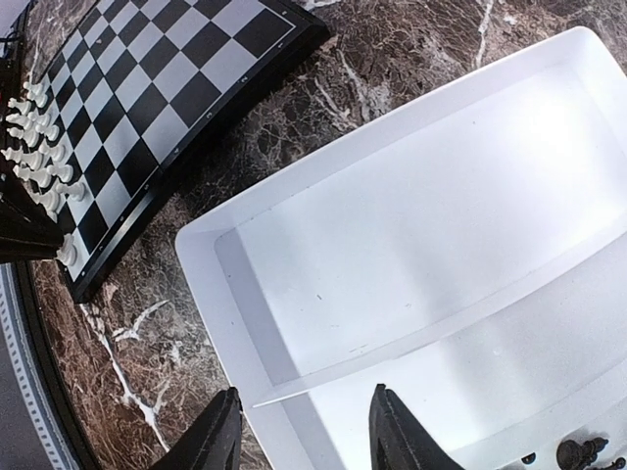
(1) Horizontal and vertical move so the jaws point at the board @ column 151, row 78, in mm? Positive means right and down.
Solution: (-117, -101)
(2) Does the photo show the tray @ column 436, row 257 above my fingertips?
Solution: Yes
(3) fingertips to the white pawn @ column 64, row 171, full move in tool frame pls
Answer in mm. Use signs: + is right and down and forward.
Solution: (-207, -36, 172)
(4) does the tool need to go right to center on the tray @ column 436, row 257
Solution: Yes
